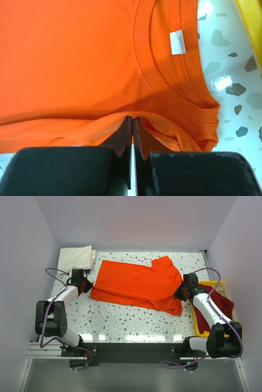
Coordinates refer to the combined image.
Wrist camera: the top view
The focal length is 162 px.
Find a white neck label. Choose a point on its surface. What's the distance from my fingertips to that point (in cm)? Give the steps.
Where the fingertips would meet: pixel (132, 119), depth ≈ 14.9 cm
White neck label: pixel (177, 42), depth ≈ 18.9 cm
Ahead = object depth - fingertip depth = 18.9 - 14.9 = 4.0 cm
Right of the fingertips ≈ 5.3 cm
Down from the fingertips ≈ -8.7 cm
Total distance = sqrt(ahead^2 + right^2 + down^2) = sqrt(4.0^2 + 5.3^2 + (-8.7)^2) = 10.9 cm
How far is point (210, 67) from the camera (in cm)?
19.3
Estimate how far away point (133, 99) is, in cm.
23.4
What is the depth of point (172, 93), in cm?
21.0
